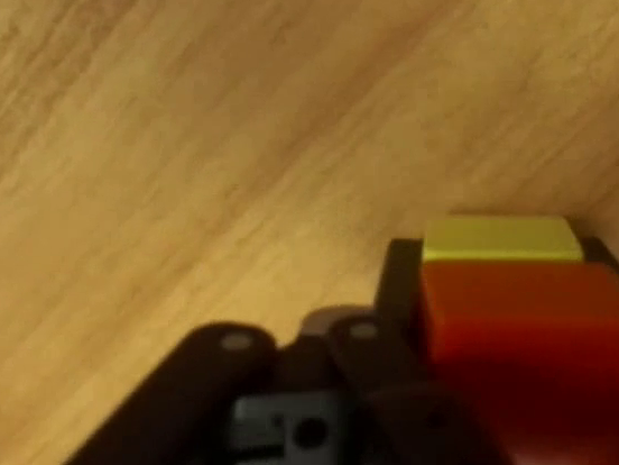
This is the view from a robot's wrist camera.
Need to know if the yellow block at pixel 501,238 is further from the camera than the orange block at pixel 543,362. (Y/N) Y
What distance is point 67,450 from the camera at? 201 millimeters
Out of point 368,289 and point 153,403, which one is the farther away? point 368,289
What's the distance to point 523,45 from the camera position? 161 millimeters
